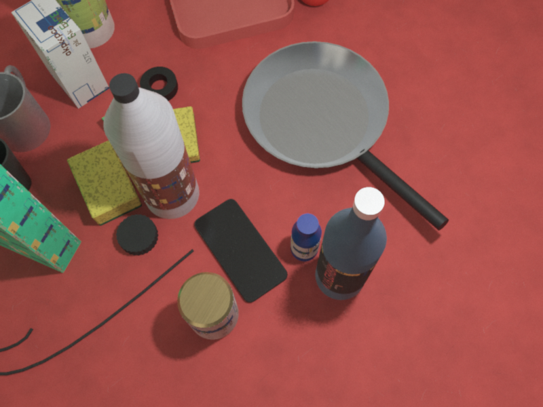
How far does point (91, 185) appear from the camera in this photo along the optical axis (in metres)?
0.88

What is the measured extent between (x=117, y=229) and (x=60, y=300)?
134 millimetres

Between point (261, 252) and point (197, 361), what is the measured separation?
7.31 inches

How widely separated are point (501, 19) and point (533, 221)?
39.5cm

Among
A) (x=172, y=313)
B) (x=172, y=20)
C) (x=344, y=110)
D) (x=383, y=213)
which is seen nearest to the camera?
(x=172, y=313)

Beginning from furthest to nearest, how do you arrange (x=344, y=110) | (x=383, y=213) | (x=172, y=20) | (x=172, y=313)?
(x=172, y=20) → (x=344, y=110) → (x=383, y=213) → (x=172, y=313)

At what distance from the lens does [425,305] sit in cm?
84.1

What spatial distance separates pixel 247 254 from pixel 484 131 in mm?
451

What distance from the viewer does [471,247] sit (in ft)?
2.87

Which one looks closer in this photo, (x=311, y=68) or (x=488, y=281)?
(x=488, y=281)

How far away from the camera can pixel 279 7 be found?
1.05 m

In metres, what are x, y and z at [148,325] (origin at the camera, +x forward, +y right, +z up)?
(0.835, -0.182, -0.181)

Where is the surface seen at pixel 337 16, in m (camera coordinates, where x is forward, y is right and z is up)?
(1.043, 0.122, 0.346)

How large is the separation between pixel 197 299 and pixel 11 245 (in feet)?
0.98

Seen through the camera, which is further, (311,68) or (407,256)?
(311,68)

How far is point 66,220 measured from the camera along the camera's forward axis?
900 mm

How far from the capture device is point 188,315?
2.395 feet

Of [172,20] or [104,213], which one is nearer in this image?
[104,213]

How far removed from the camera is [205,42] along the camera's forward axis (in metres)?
1.01

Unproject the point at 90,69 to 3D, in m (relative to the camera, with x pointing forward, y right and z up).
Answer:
(0.923, -0.296, 0.219)

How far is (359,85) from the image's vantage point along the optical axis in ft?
3.20

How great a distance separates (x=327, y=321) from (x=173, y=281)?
0.787 ft

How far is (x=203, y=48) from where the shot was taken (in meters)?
1.02
